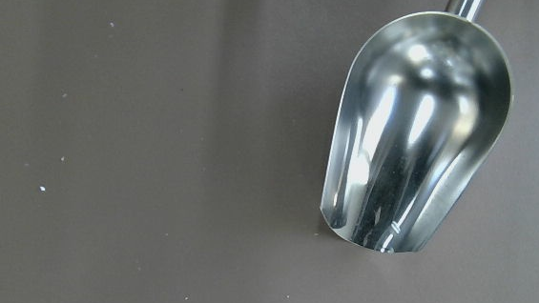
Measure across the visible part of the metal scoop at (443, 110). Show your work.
Physical span ≈ 9.6 cm
Edges: (345, 81), (501, 127)
Apparent span = √((501 − 345)² + (127 − 81)²) = 163 px
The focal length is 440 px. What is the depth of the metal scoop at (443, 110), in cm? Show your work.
Depth = focal length × physical span / apparent span = 440 × 9.6 / 163 = 25.9 cm
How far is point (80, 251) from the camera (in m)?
0.290
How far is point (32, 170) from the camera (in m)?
0.292
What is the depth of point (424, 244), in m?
0.272
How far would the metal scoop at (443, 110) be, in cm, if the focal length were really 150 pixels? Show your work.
Depth = focal length × physical span / apparent span = 150 × 9.6 / 163 = 8.8 cm
